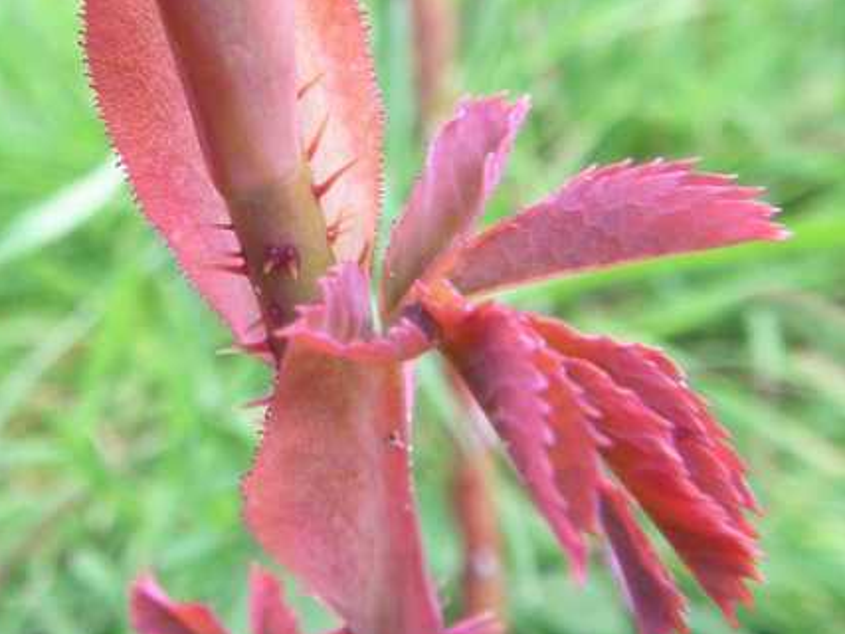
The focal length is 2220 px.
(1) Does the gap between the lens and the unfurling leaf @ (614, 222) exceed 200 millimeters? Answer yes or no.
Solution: No
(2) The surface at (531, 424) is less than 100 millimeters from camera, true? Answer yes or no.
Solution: Yes
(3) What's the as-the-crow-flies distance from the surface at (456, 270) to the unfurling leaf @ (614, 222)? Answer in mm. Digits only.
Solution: 7
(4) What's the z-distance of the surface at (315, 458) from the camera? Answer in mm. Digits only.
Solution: 85
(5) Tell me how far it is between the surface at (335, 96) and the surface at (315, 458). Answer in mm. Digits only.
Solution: 16
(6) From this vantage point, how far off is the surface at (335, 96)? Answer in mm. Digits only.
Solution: 92
